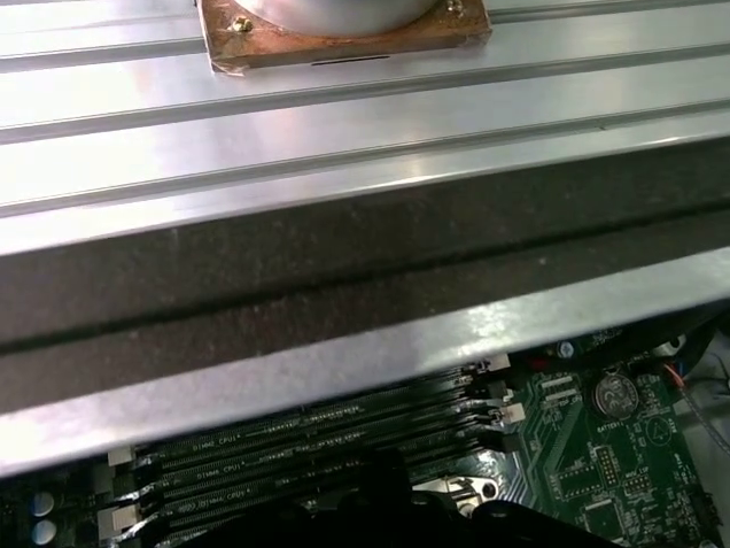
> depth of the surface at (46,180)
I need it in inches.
8.4in
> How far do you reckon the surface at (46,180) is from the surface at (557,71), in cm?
28.5cm
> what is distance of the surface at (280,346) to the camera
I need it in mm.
43mm
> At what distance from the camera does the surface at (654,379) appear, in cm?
20.6cm
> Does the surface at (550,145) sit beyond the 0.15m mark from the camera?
Yes
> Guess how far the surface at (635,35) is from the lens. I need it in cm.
28.8cm
